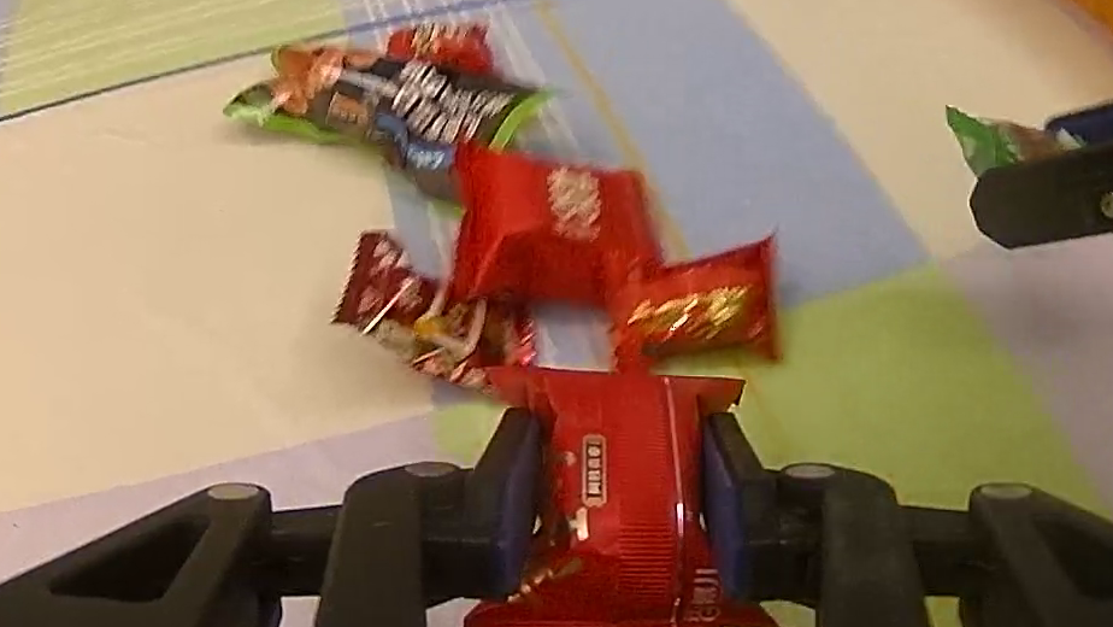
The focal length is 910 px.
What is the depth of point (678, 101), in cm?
30.4
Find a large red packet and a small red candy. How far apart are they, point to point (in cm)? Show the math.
Large red packet: pixel (549, 226), depth ~ 21.9 cm
Small red candy: pixel (708, 304), depth ~ 22.3 cm
Difference in the image plane ~ 4.4 cm
Depth difference = 22.3 - 21.9 = 0.4 cm
Distance = sqrt(difference in the image plane**2 + depth difference**2) = sqrt(4.4**2 + 0.4**2) = 4.4 cm
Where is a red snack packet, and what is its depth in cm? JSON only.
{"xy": [624, 511], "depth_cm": 13.1}
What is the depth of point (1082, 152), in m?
0.155
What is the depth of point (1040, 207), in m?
0.165
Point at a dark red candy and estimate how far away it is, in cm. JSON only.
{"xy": [419, 310], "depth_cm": 20.6}
